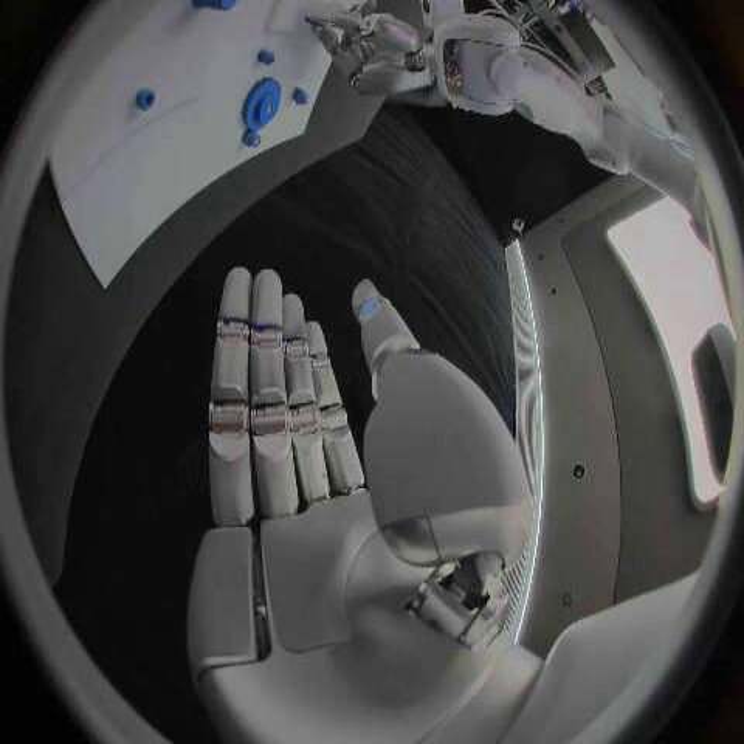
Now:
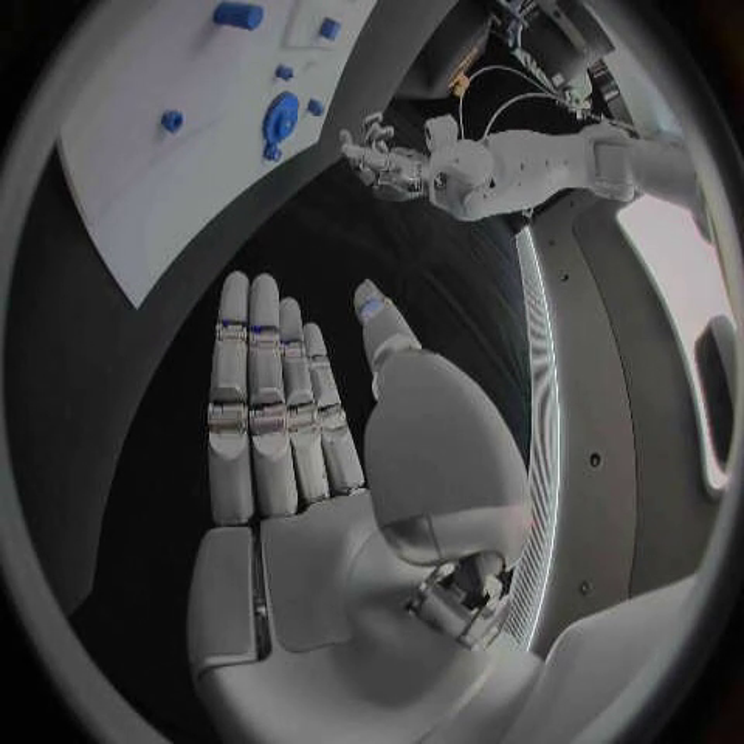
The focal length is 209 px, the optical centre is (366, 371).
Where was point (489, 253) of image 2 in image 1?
[477, 262]
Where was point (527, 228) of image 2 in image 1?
[517, 242]
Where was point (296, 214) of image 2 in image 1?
[283, 210]
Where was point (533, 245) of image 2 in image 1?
[522, 258]
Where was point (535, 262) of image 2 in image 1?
[523, 275]
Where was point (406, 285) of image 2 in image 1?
[391, 288]
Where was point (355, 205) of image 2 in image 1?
[344, 205]
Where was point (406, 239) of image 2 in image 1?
[394, 242]
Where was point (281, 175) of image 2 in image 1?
[262, 164]
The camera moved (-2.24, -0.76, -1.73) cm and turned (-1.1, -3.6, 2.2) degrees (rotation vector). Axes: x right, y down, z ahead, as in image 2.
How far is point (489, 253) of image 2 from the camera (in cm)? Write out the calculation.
Same point in image 1: (477, 262)
Lens distortion: too large to triangulate
Estimated depth ≈ 146.7 cm
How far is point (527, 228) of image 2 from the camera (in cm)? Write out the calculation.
Same point in image 1: (517, 242)
Lens distortion: too large to triangulate
Estimated depth ≈ 212.6 cm
